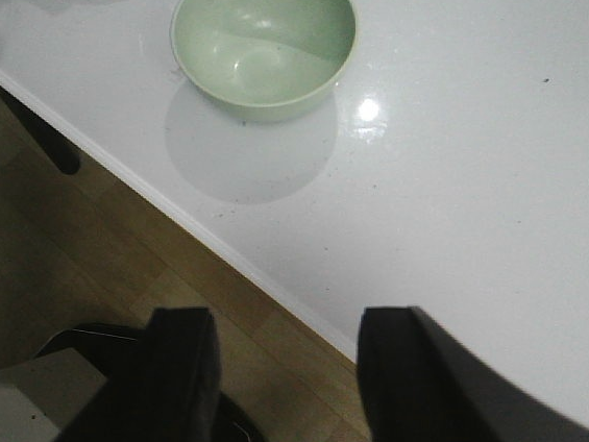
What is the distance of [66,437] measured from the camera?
7.5 cm

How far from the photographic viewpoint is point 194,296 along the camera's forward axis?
114.6cm

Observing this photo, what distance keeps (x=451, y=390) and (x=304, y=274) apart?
282mm

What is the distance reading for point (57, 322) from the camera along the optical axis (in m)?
1.124

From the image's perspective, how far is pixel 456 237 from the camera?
1.231ft

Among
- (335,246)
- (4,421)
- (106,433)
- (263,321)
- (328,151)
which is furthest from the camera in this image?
(263,321)

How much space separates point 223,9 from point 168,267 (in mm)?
845

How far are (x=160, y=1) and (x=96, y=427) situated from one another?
1.459 ft

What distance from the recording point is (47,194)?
1226 mm

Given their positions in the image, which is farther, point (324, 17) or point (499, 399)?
point (324, 17)

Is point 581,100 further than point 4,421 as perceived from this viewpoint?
No

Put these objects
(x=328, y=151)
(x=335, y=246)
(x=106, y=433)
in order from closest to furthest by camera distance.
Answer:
(x=106, y=433), (x=335, y=246), (x=328, y=151)

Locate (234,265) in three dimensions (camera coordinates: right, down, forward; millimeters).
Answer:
(-43, 32, 367)

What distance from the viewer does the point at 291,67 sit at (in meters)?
0.425

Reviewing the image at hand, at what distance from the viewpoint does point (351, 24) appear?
0.370m

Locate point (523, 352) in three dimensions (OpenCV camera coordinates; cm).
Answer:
(15.0, 8.6, 34.8)

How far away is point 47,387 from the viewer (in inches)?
29.31

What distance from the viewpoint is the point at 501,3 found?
0.451 metres

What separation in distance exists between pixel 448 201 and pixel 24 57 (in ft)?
1.201

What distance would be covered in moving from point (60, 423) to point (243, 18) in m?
0.582

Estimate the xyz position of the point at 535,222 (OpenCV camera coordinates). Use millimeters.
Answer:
(173, 1, 380)

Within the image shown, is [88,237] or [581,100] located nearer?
[581,100]
